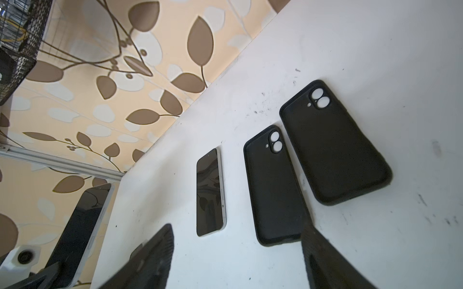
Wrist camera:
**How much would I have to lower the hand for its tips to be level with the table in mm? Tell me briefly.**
The tips are 127 mm up.

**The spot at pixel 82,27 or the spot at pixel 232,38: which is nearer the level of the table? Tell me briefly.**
It's the spot at pixel 232,38.

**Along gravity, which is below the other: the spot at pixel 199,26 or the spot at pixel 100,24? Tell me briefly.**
It's the spot at pixel 199,26.

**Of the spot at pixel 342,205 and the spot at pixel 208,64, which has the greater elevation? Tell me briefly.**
It's the spot at pixel 208,64.

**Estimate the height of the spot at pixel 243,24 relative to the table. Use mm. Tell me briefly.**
Its height is 31 mm.

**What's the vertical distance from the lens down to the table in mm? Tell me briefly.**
The camera is at 207 mm.

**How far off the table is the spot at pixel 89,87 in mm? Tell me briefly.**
It's 242 mm up.

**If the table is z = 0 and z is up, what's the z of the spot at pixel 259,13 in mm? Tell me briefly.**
Its height is 19 mm.

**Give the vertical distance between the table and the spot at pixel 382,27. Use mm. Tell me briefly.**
It's 0 mm up.

